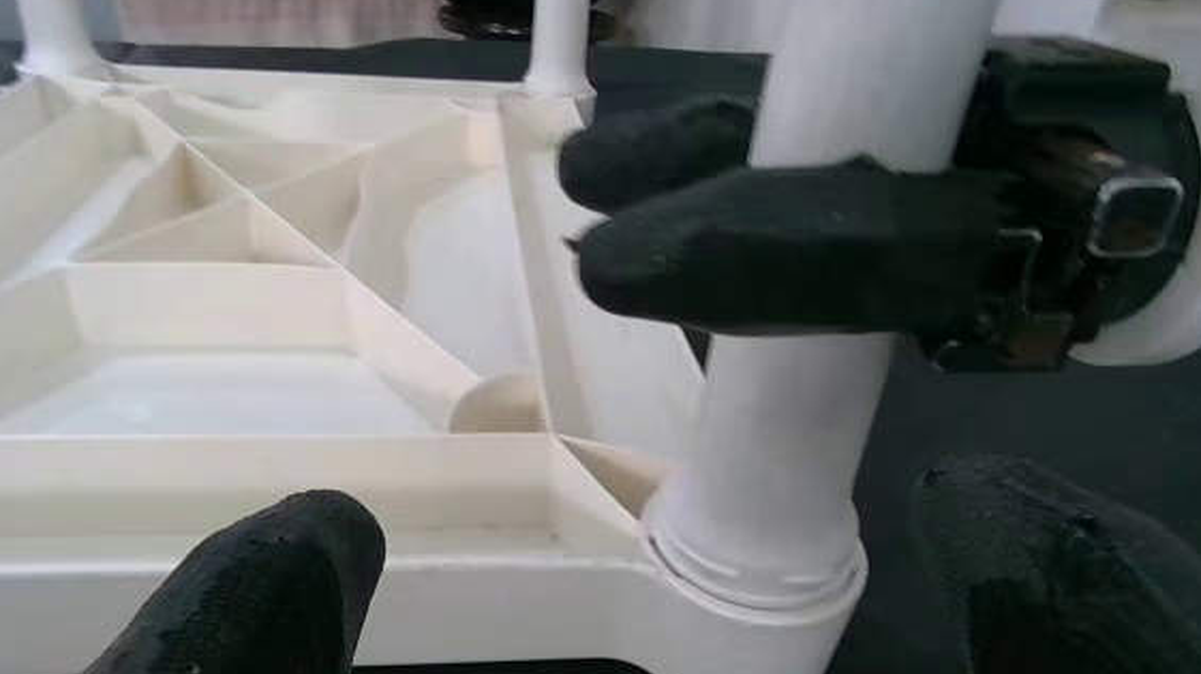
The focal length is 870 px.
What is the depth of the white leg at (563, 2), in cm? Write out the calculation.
Real span ≈ 3.7 cm
Edge pixels: (535, 1), (589, 3)
Span in the image = √((589 - 535)² + (3 - 1)²) = 54 px
Distance = focal length × real span / span in the image = 870 × 3.7 / 54 = 59.6 cm
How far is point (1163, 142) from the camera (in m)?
0.144
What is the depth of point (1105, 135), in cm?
14.3
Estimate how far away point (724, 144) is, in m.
0.200
